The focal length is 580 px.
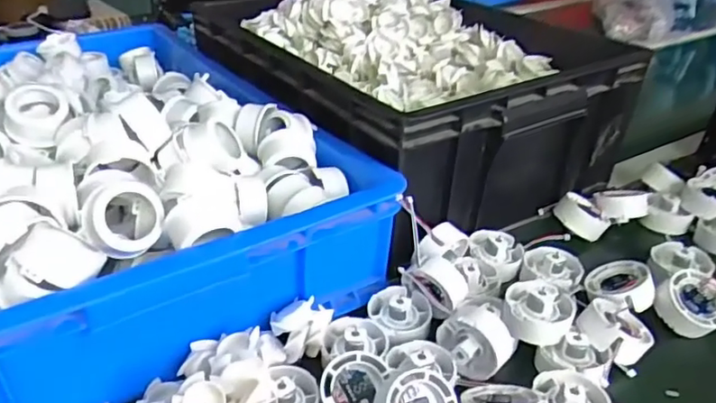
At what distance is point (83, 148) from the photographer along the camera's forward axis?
452mm

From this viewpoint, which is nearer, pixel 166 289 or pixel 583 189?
pixel 166 289

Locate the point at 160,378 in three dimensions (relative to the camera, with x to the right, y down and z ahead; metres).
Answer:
(-0.149, 0.134, 0.424)

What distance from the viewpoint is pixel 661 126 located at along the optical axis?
1414 mm

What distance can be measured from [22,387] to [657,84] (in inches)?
56.84

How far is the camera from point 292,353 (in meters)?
0.444

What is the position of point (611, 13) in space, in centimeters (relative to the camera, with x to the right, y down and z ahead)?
(53.2, -39.4, 126.7)

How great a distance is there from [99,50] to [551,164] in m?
0.625

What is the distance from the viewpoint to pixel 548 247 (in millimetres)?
565

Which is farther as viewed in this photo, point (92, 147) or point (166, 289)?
point (92, 147)

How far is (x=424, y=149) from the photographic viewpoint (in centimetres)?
53.6

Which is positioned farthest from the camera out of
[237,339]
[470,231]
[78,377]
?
[470,231]

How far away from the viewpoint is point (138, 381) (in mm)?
417

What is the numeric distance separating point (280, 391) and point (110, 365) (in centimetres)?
12.2

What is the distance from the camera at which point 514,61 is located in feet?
2.359

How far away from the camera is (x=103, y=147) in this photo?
1.481 feet

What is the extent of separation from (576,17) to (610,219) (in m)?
1.150

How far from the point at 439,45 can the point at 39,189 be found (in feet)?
1.670

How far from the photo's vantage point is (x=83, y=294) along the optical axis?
356 mm

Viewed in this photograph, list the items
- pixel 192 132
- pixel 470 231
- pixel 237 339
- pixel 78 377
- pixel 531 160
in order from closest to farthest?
pixel 78 377, pixel 237 339, pixel 192 132, pixel 470 231, pixel 531 160

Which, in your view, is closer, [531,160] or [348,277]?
[348,277]

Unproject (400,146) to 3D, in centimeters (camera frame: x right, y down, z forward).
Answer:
(3.5, -4.5, 48.0)

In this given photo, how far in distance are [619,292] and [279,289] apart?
11.40 inches
